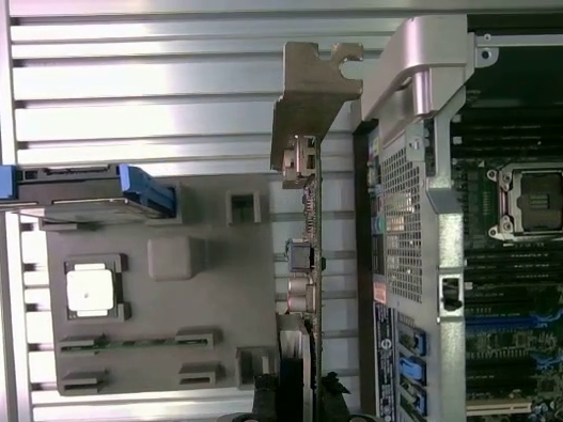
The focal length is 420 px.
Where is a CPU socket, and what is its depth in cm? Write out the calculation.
Location: (538, 194)
Opposite edges: (538, 164), (539, 241)
Size in the image = sqrt((539 - 538)^2 + (241 - 164)^2) = 77 px
True size ≈ 7.5 cm
Distance from the camera = focal length * true size / size in the image = 420 * 7.5 / 77 = 40.9 cm
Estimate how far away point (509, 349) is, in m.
0.41
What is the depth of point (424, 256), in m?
0.28
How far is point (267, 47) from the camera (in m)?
0.41
